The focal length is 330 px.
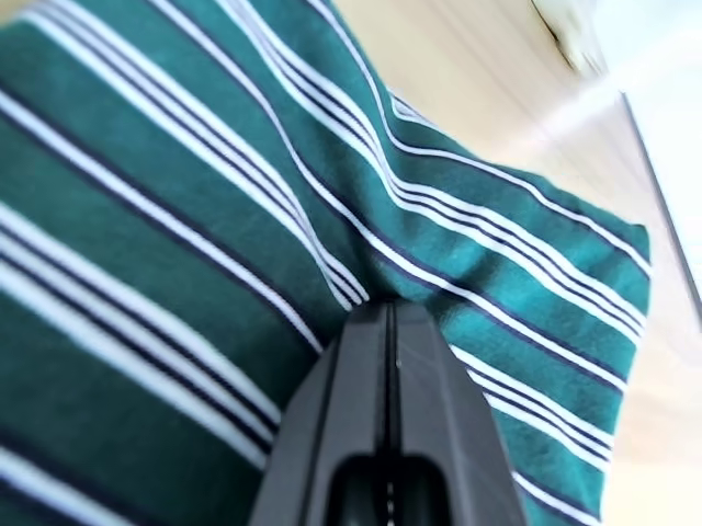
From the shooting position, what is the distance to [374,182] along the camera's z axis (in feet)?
0.325

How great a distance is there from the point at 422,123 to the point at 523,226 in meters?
0.052

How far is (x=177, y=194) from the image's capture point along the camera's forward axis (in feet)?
0.234

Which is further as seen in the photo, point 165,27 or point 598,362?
point 598,362

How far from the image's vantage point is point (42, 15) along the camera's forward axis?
0.203ft

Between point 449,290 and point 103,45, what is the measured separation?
10.2 cm

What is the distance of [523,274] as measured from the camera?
4.35 inches

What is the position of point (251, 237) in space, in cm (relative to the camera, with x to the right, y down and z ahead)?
(-2.5, -1.1, 7.8)

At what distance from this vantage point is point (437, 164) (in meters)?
0.115

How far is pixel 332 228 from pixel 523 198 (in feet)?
0.236

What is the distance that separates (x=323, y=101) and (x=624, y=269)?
12.6 centimetres

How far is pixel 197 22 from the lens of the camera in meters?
0.078

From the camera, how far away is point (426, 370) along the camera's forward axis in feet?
0.220

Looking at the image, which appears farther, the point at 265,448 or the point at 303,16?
the point at 303,16

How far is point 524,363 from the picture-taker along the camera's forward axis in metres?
0.106

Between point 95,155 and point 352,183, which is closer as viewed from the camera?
point 95,155

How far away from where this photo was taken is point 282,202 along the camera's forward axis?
8.5 cm

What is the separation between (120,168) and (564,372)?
0.134 m

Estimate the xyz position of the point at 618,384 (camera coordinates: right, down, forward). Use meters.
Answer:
(0.090, 0.035, 0.115)

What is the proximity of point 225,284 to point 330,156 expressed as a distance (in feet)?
0.160

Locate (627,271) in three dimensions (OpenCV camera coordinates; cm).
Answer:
(10.4, -0.4, 12.9)
